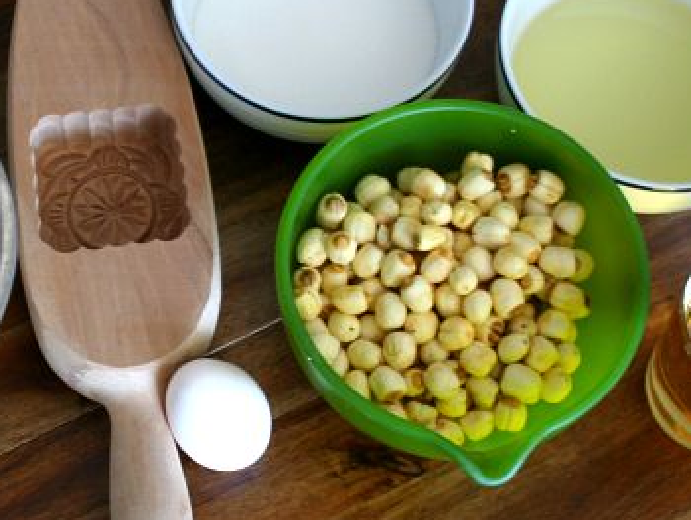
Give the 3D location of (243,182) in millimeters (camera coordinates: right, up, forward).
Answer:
(-73, 56, 894)

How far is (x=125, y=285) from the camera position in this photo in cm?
78

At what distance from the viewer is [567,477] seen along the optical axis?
2.79 ft

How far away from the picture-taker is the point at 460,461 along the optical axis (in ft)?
2.34

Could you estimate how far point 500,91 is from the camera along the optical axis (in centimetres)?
87

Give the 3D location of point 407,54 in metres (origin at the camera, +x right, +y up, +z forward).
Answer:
(0.04, 0.15, 0.89)

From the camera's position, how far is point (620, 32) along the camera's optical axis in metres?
0.93

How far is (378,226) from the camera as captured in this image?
82cm

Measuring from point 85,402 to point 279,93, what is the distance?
0.25 metres

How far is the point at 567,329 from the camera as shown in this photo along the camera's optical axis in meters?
0.81

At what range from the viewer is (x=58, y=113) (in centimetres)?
83

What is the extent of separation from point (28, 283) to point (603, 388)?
0.36 meters

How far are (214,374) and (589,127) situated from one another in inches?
12.9

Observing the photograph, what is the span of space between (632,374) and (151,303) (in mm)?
342

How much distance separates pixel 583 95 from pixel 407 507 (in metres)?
0.31

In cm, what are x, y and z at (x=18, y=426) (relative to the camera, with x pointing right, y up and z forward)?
(-22, -11, 81)

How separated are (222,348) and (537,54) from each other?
1.01 ft

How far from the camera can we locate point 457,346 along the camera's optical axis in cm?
79
